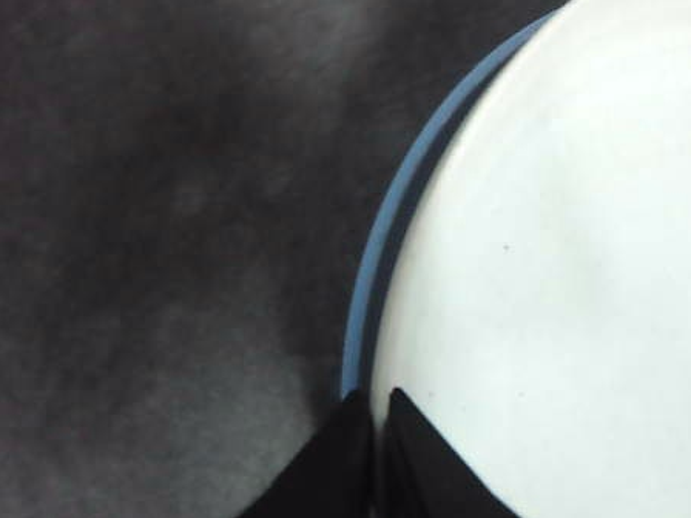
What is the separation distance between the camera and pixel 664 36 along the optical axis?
5.86 inches

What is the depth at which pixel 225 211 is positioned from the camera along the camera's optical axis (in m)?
0.163

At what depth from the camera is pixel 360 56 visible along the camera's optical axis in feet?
0.571

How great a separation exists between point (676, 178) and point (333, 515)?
0.391 ft

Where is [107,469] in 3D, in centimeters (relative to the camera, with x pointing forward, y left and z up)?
(15.4, 5.1, -4.5)

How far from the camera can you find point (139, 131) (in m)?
0.159

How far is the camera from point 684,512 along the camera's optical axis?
165mm

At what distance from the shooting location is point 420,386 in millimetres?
135

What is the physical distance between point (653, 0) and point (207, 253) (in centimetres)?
11.1

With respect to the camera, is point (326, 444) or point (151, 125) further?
point (151, 125)

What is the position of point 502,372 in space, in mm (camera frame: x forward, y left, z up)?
(143, -32, -23)

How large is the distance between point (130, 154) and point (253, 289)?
0.041m

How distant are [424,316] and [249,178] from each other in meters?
0.057

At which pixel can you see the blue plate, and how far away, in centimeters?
[364,319], 13.4 centimeters

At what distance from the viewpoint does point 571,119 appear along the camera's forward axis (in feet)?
0.475

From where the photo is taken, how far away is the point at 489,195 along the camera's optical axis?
0.140m

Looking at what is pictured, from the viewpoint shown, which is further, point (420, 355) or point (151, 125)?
point (151, 125)

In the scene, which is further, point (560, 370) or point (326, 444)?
point (560, 370)
